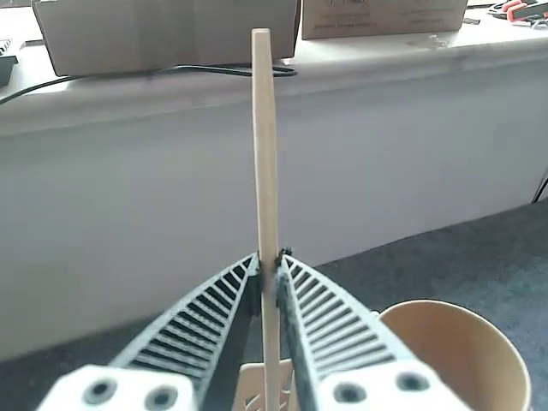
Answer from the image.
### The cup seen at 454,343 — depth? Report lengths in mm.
About 217 mm

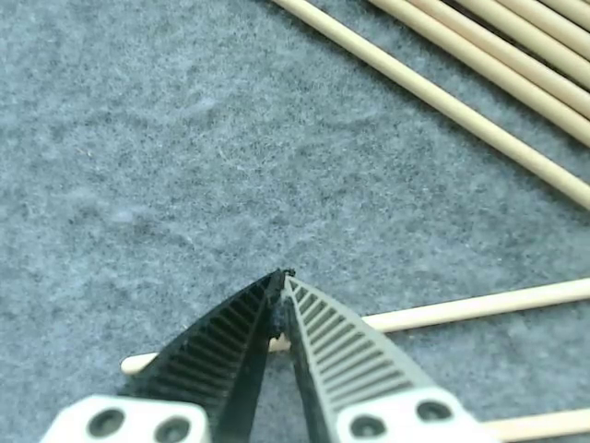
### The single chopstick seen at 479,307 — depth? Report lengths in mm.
About 122 mm

